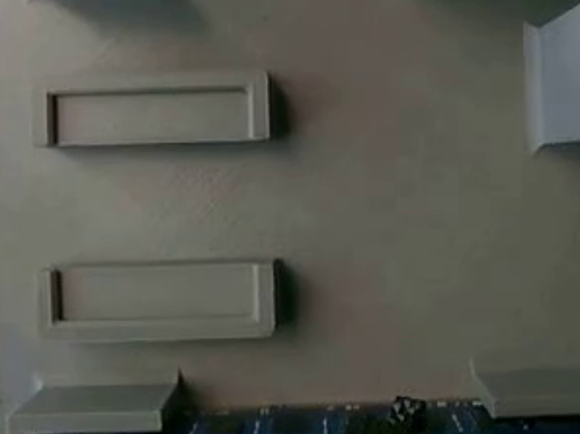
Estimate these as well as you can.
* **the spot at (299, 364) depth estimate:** 202 mm
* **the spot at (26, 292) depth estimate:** 203 mm
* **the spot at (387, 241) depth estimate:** 199 mm
